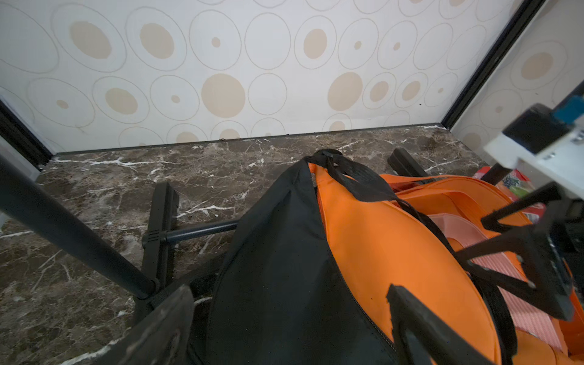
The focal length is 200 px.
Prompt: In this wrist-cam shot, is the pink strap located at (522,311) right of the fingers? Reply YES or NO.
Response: YES.

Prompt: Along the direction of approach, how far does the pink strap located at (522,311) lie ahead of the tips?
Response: I'd say 8.9 centimetres.

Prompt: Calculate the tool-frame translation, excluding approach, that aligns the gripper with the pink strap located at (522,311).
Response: Go 27.6 centimetres right and 14.8 centimetres down.

